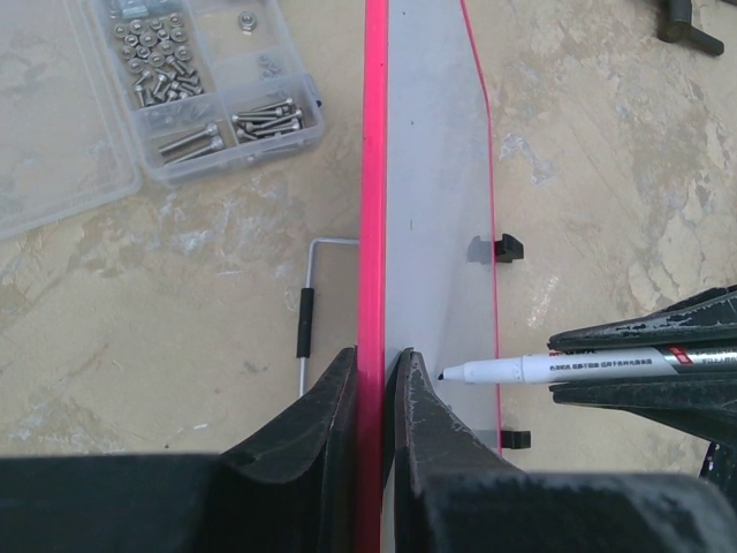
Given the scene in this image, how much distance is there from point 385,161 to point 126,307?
0.987ft

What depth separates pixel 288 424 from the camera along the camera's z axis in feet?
0.297

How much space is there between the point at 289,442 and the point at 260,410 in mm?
303

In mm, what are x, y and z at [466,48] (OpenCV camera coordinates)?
(61, -141, 302)

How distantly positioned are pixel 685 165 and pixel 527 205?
6.97 inches

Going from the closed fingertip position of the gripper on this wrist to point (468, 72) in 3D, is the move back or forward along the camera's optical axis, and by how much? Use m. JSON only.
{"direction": "forward", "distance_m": 0.156}

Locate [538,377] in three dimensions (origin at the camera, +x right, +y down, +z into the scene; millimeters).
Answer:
(56, 33, 159)

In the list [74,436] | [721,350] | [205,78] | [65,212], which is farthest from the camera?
[205,78]

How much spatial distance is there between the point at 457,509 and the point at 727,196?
0.555 meters

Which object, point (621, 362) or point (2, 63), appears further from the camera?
point (2, 63)

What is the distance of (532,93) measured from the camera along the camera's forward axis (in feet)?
1.485

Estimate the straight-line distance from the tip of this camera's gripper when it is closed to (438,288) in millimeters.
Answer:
57

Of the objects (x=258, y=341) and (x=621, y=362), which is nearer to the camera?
(x=621, y=362)

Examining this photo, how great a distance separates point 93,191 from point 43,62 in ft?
0.373

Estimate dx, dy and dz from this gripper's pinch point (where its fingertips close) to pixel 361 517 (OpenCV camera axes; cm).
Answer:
(-0.5, 2.8, -4.0)

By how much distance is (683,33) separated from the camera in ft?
1.549

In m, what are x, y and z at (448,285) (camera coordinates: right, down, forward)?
(0.035, 0.004, 0.212)

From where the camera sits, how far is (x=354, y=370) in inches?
4.90

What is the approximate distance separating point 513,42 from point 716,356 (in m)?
0.412

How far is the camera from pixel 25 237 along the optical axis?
376mm

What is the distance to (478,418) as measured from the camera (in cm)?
26.9

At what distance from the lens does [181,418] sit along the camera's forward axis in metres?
0.362

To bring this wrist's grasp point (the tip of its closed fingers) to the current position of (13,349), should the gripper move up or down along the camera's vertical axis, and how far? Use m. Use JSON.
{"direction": "down", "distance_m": 0.025}

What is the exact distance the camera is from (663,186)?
450 mm

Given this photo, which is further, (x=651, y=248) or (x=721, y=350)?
(x=651, y=248)

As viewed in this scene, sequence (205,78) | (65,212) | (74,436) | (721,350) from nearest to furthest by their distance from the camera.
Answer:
(721,350) → (74,436) → (65,212) → (205,78)

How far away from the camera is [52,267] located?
1.227ft
